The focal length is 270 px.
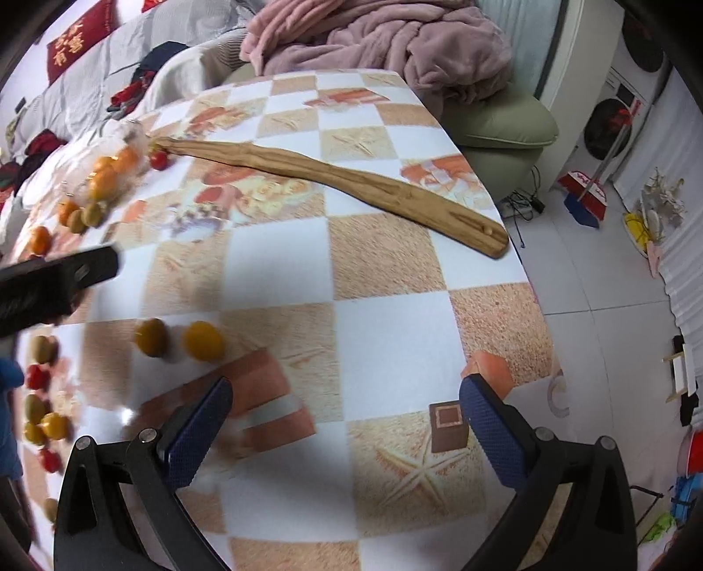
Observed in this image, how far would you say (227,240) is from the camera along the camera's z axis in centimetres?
16.9

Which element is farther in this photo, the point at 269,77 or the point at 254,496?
the point at 269,77

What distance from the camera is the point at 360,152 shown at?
211mm

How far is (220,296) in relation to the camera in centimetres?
14.9

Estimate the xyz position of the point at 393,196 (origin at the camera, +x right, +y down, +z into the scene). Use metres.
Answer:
(0.032, -0.069, 0.170)

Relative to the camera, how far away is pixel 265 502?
99mm

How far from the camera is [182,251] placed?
0.542ft

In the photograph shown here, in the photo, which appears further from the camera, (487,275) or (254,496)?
(487,275)

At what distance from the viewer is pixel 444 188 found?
0.617 ft

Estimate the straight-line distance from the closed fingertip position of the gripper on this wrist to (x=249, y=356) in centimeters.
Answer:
5.2

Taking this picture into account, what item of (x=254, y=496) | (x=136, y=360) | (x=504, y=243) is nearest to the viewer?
(x=254, y=496)

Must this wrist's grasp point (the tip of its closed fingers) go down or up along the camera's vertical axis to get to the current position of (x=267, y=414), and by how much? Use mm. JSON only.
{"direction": "down", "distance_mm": 20}

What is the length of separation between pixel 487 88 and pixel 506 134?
0.134 metres

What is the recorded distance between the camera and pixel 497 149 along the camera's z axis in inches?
22.55

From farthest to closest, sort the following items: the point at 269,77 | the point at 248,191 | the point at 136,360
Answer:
the point at 269,77
the point at 248,191
the point at 136,360

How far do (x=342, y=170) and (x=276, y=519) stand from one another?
223 millimetres

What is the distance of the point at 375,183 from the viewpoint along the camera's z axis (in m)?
0.177

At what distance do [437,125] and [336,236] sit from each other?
7.73 inches

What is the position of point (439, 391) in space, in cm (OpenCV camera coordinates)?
(4.7, 4.6, 12.4)

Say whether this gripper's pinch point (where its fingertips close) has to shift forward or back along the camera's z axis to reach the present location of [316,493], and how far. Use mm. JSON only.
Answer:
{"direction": "back", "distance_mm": 27}

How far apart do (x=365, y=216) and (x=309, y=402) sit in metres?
0.123

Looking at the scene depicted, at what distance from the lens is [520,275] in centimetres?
15.3

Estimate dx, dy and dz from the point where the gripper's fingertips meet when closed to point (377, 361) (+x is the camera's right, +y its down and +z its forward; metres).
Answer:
(0.015, -0.006, 0.003)

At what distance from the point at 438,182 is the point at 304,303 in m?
0.143

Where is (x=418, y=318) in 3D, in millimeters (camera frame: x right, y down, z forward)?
(40, 10, 143)

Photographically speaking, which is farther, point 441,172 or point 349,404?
point 441,172

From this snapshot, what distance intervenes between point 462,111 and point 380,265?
0.618m
